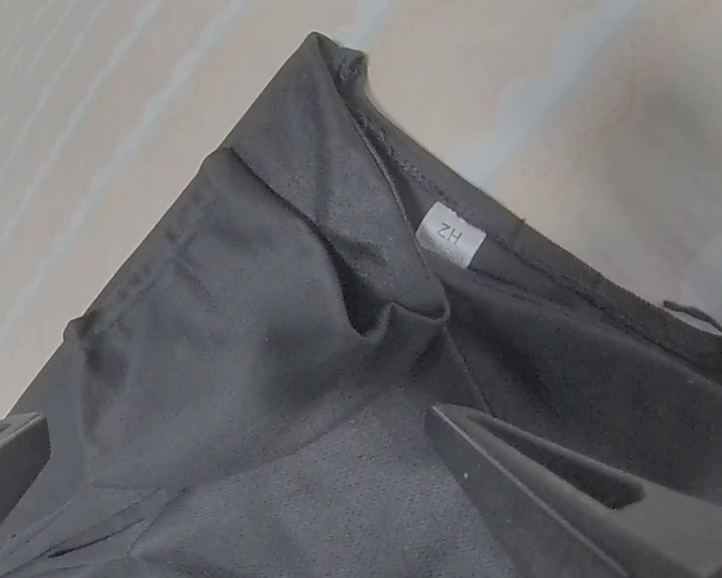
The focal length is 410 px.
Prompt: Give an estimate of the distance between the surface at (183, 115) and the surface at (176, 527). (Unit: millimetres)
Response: 193mm.

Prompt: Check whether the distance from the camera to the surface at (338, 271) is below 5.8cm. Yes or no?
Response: No.

